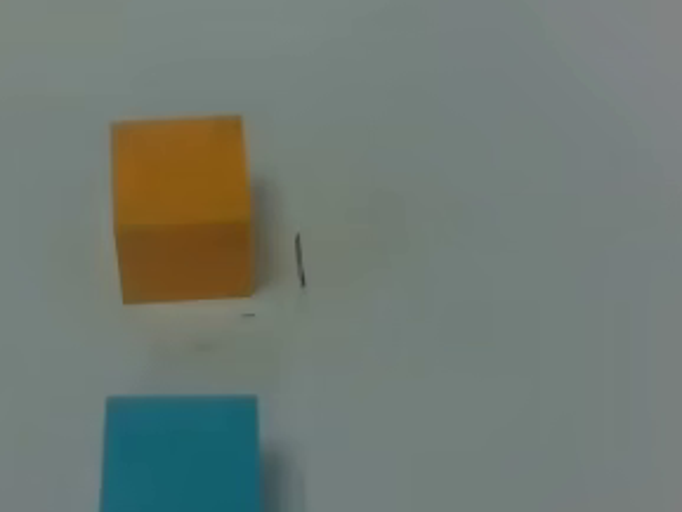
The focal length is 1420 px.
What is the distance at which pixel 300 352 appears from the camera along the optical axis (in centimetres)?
41.9

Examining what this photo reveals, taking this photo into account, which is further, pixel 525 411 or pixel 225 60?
pixel 225 60

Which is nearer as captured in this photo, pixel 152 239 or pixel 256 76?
pixel 152 239

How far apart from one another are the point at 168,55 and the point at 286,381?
139mm

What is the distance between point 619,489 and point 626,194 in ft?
0.35

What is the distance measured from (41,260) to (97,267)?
0.059 ft

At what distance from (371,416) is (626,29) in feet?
0.60

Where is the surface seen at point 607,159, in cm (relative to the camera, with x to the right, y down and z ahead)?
(8.5, -3.1, 47.0)

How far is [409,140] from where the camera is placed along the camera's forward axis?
1.550 feet

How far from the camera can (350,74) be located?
0.49 meters

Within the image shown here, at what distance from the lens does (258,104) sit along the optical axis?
18.90 inches

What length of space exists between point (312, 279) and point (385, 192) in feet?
0.14

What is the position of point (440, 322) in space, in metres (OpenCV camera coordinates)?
(0.029, 0.020, 0.428)

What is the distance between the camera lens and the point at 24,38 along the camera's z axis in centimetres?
49.3

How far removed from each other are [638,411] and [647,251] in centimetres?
5.9

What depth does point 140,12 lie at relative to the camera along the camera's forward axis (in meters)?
0.50

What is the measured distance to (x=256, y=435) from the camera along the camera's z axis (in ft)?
1.20

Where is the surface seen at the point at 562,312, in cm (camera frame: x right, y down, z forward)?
(6.5, 1.7, 43.2)

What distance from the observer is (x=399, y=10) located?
0.51 m

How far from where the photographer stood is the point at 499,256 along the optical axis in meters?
0.44
